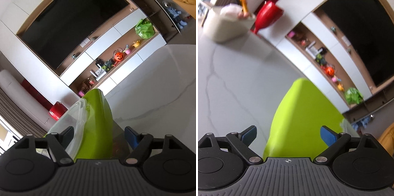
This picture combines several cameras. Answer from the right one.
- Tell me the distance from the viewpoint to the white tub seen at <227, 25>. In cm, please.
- 25.3 cm.
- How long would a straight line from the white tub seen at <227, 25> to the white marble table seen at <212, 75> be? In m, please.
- 0.170 m.
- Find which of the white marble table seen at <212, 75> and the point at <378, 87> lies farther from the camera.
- The point at <378, 87>.
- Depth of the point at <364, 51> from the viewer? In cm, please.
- 141.4 cm.
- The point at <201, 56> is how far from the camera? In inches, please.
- 9.8 in.
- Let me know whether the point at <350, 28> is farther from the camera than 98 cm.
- Yes.
